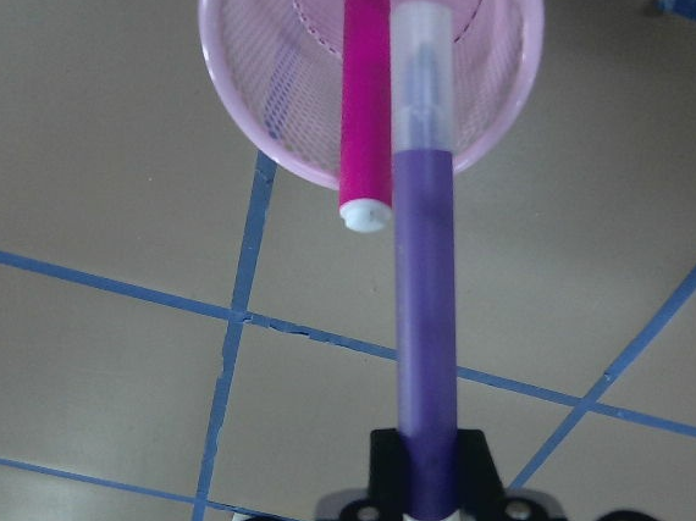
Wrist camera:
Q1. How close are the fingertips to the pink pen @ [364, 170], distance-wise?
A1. 0.084 meters

